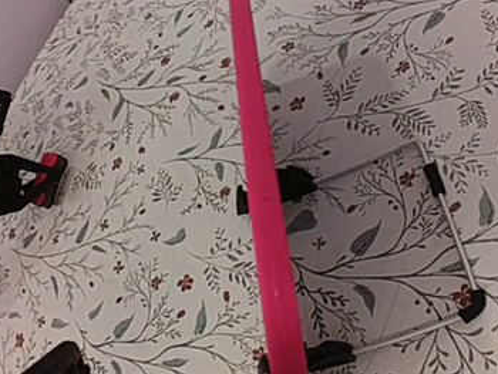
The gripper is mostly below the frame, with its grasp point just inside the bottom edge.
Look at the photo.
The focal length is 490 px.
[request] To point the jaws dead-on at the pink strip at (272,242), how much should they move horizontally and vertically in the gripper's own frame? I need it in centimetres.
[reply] left: 0.4 cm, up: 2.9 cm
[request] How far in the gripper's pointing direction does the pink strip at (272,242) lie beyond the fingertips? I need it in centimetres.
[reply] 0.9 cm
